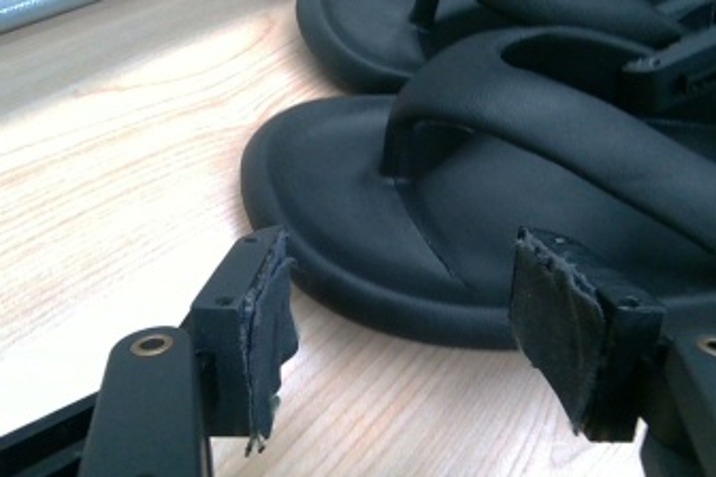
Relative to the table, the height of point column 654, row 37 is 2.6 inches.
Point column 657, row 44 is 2.6 inches above the table.
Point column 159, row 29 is 0.0 inches above the table.
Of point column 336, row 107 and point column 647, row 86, point column 647, row 86 is higher.
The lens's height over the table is 6.2 inches.
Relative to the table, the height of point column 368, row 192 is 0.8 inches.
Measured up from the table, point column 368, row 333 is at 0.0 inches.
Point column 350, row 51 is 0.6 inches above the table.
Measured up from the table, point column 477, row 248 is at 1.1 inches.
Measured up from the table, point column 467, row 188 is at 1.0 inches.
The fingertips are 2.5 inches off the table.
